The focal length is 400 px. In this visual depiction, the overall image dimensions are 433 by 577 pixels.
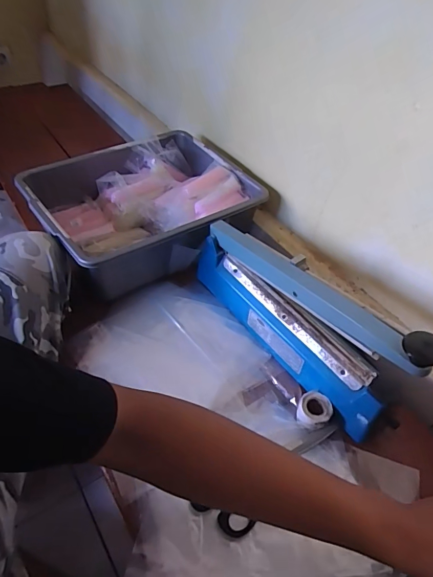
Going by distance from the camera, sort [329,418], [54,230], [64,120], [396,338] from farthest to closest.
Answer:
[64,120], [54,230], [329,418], [396,338]

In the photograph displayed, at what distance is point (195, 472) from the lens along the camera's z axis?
354 mm

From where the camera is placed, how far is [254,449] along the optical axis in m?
0.36

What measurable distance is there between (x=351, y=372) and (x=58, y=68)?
4.922 feet

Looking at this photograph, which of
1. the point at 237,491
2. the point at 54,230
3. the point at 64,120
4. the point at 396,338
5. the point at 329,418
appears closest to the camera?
the point at 237,491

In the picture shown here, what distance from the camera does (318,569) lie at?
0.46 metres

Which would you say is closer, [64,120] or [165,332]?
[165,332]

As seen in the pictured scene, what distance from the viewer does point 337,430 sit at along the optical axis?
57.1cm

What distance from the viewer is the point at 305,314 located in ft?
1.99

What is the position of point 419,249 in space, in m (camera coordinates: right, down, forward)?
(0.299, -0.057, 0.595)

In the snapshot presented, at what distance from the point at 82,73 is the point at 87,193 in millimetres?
687

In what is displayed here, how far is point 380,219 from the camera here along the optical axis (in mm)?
642

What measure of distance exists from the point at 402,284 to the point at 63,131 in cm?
103.4

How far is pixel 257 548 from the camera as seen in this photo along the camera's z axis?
47.8 cm

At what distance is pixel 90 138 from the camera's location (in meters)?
1.17

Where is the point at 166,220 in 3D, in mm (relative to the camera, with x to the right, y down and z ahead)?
(-101, -136, 809)

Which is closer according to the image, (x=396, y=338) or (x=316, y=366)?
(x=396, y=338)

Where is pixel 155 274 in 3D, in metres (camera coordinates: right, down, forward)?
(-0.111, -0.026, 0.738)

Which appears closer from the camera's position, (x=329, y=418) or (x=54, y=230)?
(x=329, y=418)

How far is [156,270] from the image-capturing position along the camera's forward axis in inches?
28.79

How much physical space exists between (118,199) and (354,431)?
60.1cm

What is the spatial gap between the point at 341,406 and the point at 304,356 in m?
0.09

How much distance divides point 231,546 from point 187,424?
218mm
